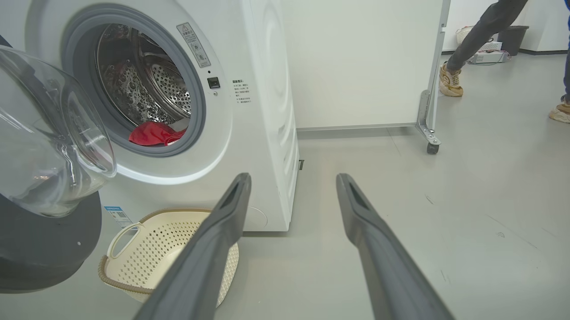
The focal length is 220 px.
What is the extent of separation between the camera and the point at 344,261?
56.2 cm

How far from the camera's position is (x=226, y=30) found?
1.178ft

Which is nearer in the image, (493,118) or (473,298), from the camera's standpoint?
(473,298)

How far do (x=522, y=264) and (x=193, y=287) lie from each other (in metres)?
0.737

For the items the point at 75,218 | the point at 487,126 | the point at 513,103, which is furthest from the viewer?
the point at 513,103

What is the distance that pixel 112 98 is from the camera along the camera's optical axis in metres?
0.549

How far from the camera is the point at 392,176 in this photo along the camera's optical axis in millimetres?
814

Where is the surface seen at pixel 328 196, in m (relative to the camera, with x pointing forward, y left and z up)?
(0.773, -0.152, -0.068)

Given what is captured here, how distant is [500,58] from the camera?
1.836 metres

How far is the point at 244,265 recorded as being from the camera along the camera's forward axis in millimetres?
591

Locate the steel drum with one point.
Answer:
(169, 88)

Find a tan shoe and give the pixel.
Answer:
[450, 82]

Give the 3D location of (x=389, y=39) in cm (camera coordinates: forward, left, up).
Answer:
(81.3, -39.2, 52.3)

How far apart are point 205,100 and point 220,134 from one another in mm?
77

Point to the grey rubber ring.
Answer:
(197,115)

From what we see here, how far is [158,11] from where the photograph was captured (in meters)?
0.364

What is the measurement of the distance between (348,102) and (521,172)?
0.677 m

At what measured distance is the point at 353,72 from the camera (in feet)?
2.948

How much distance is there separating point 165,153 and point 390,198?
0.679m

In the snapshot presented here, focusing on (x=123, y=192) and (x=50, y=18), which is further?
(x=123, y=192)
